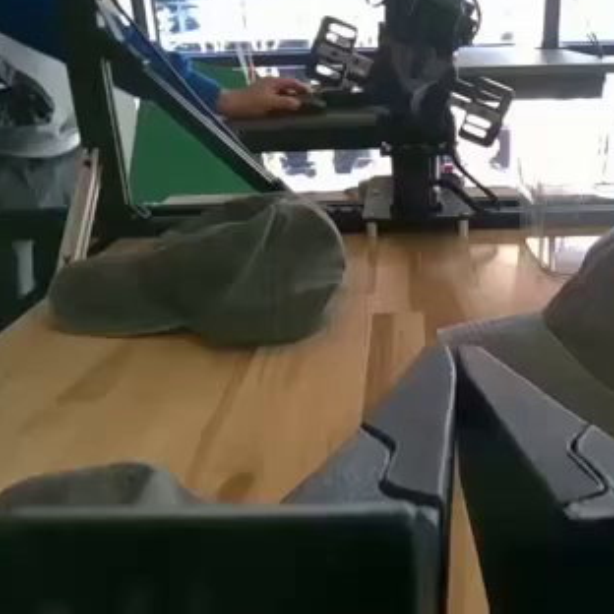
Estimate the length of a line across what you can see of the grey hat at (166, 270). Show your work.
Physical size ≈ 25.7 cm
Edges: (61, 270), (343, 270)
Size in pixels = 343 − 61 = 282 px
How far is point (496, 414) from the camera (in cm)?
7.8
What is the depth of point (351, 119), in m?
0.682
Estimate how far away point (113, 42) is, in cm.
69.5
